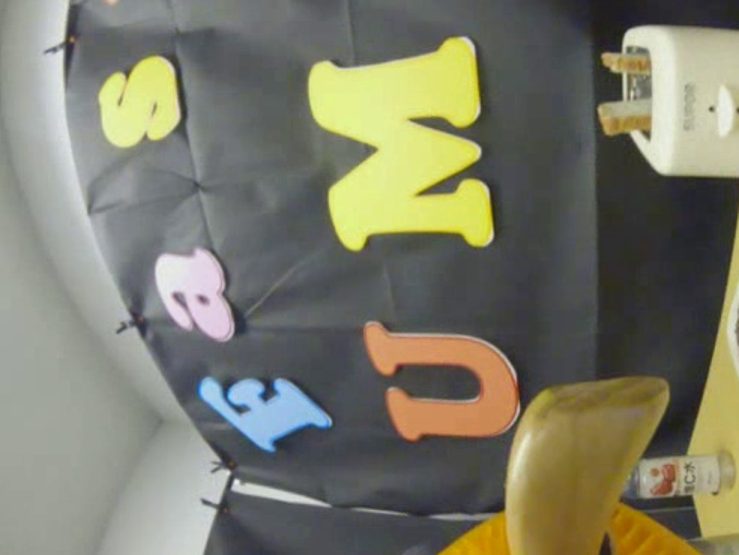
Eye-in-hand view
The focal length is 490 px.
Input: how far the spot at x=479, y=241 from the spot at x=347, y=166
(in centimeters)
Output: 26 cm.
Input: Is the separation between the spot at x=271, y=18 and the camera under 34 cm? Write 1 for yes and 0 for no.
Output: 0
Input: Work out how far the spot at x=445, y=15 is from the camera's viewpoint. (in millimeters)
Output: 607 mm.
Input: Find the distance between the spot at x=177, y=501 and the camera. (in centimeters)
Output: 190 cm.
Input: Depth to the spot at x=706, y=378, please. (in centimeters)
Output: 69 cm.
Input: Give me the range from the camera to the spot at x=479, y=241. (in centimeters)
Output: 76 cm.
